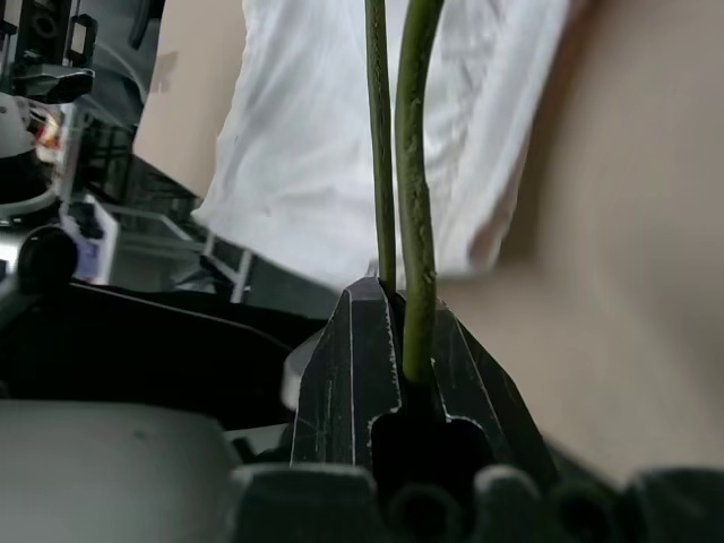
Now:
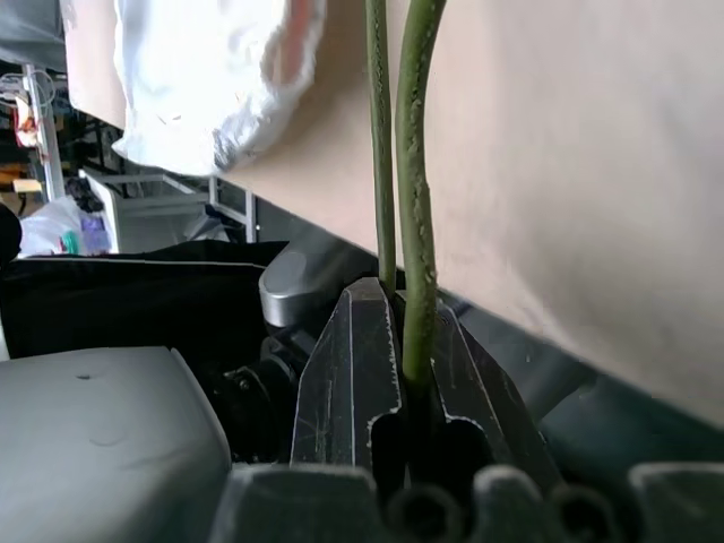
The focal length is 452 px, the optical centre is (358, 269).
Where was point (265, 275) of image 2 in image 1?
[291, 359]
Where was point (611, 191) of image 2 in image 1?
out of view
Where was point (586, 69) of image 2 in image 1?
out of view
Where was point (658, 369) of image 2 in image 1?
out of view
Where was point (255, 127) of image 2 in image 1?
hidden
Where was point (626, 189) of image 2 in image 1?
out of view
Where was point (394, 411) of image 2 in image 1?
on the gripper
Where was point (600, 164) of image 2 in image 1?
out of view
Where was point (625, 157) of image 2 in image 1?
out of view
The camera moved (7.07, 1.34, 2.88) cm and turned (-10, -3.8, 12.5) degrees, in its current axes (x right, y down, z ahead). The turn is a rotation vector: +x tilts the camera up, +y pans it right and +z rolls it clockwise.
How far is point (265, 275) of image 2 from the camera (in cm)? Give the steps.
In image 1: (291, 359)
Lens distortion: small
Without the rotation = (291, 359) rotated by (10, 3.8, -12.5) degrees = (334, 288)
Disparity in x = 334 - 265 = 69 px
Pixels from centre = 334 - 358 = -24 px
Depth = (focal length × move right - pixels from centre × move ahead) / disparity = (452 × 7.07 - (-24) × 2.88) / 69 = (3195.64 - (-69.12)) / 69 = 3264.76 / 69 = 47.3 cm
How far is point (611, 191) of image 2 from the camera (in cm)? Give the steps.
In image 1: out of view, so can't triangulate
Depth by eye ≈ 9.7 cm
